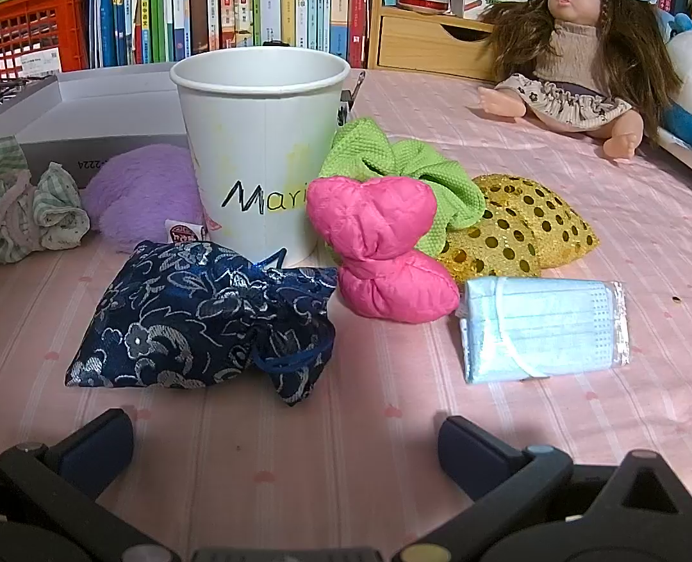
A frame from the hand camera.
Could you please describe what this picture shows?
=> Soft fabric items, including a navy floral pouch and a pink bow-shaped piece, lie around a white cup on a pink cloth, with a pale blue mask nearby and a doll and books behind.
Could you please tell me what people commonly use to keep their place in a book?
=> A bookmark
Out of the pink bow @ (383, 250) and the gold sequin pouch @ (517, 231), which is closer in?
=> The pink bow.
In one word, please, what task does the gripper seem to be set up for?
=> Picking
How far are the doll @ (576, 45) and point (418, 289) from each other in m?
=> About 0.429 m.
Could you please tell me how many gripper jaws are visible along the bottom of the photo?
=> Two jaws
